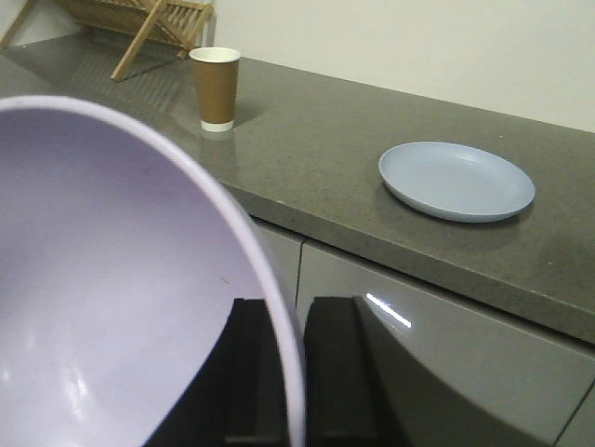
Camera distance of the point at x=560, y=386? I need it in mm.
563mm
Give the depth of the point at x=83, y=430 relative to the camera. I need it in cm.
15.2cm
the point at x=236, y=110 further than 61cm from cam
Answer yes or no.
Yes
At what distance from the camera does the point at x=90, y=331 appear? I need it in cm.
16.0cm
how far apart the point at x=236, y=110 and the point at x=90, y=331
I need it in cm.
81.5cm
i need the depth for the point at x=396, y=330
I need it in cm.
64.6cm
